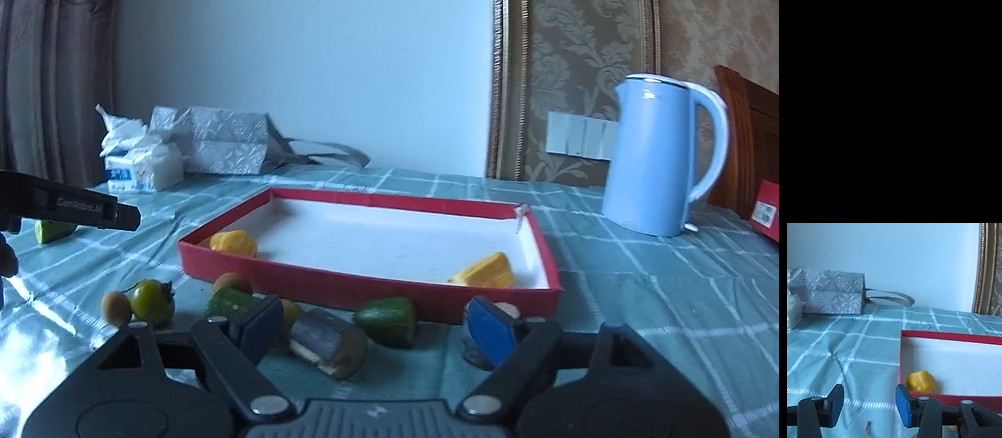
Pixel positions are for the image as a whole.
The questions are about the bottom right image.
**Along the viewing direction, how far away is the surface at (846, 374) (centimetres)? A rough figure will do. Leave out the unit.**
30

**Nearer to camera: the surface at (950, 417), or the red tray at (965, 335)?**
surface at (950, 417)

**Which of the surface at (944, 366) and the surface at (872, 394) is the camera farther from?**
surface at (944, 366)

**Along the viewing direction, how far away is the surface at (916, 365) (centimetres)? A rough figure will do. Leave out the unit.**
34

